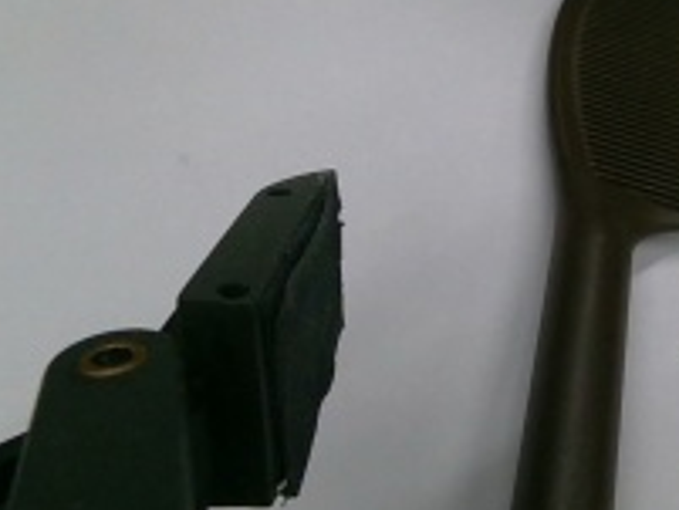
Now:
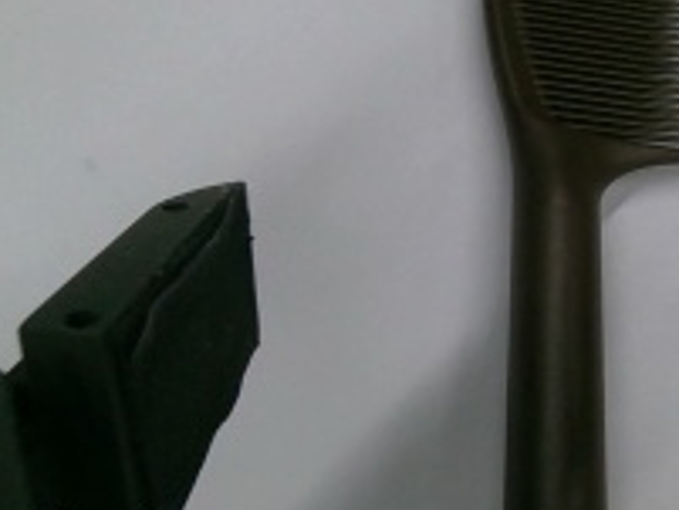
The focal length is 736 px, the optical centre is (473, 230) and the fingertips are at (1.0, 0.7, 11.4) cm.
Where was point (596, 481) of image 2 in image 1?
[605, 472]
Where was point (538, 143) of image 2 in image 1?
[583, 191]
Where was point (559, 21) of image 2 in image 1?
[613, 106]
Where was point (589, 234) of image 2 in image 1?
[620, 266]
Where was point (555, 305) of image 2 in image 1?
[585, 317]
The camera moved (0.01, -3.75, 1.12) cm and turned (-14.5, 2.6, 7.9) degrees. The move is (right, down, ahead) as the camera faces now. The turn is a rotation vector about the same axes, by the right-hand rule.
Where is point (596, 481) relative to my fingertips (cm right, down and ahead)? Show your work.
In image 1: (605, 472)
Lens distortion: small
Corrected for the turn = (605, 472) rotated by (14.5, -2.6, -7.9) degrees = (583, 260)
Disparity in y = 260 - 481 = -221 px
Pixels from centre = 260 - 230 = 30 px
Depth = (focal length * move down - pixels from centre * move ahead) / disparity = (736 * (-3.75) - 30 * 1.12) / (-221) = (-2760 - 33.6) / (-221) = -2793.6 / (-221) = 12.6 cm
Right of the camera = (x - centre x) * depth / focal length = (596 - 473) * 12.6 / 736 = 2.1 cm
Down from the camera = (y - centre y) * depth / focal length = (481 - 230) * 12.6 / 736 = 4.3 cm
From the fingertips = (right, down, depth) - fingertips = (2.1, 4.3, 12.6) - (1.0, 0.7, 11.4) = (1.1, 3.6, 1.2) cm
Between the fingers? no
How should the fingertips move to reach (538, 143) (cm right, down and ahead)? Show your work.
In image 1: (583, 191)
Lens distortion: small
Corrected for the turn = (583, 191) rotated by (14.5, -2.6, -7.9) degrees = (534, -15)
Disparity in y = -15 - 143 = -158 px
Pixels from centre = -15 - 230 = -245 px
Depth = (focal length * move down - pixels from centre * move ahead) / disparity = (736 * (-3.75) - (-245) * 1.12) / (-158) = (-2760 - (-274.4)) / (-158) = -2485.6 / (-158) = 15.7 cm
Right of the camera = (x - centre x) * depth / focal length = (538 - 473) * 15.7 / 736 = 1.4 cm
Down from the camera = (y - centre y) * depth / focal length = (143 - 230) * 15.7 / 736 = -1.9 cm
From the fingertips = (right, down, depth) - fingertips = (1.4, -1.9, 15.7) - (1.0, 0.7, 11.4) = (0.4, -2.6, 4.3) cm
Between the fingers? no
